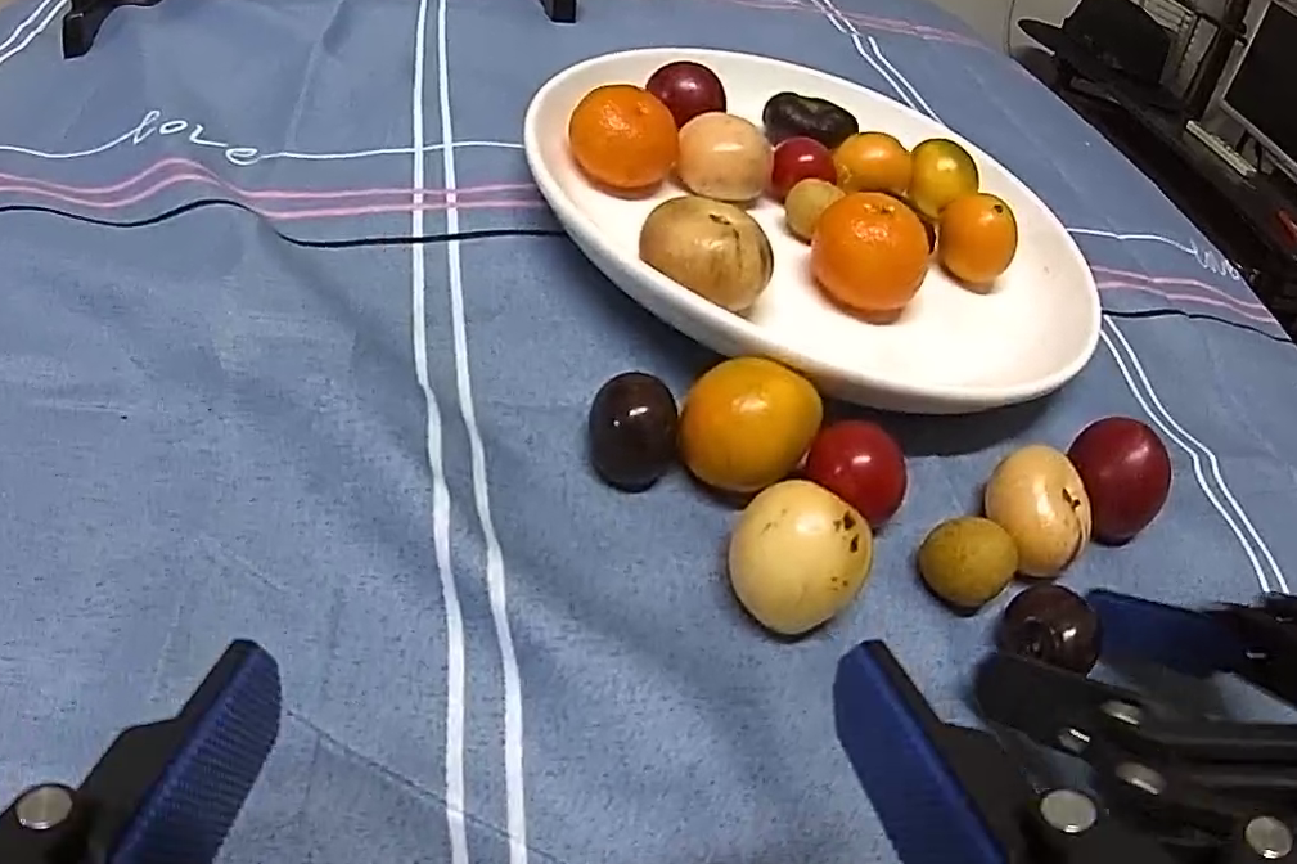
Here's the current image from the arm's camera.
which one closer to camera, the tan round fruit at pixel (800, 552) or the small olive-brown round fruit at pixel (707, 244)?
[A] the tan round fruit
[B] the small olive-brown round fruit
A
What width must the gripper clear to close on the tan round fruit at pixel (800, 552)?
[A] 3.5 cm
[B] 1.7 cm
[C] 7.2 cm
[D] 0.8 cm
A
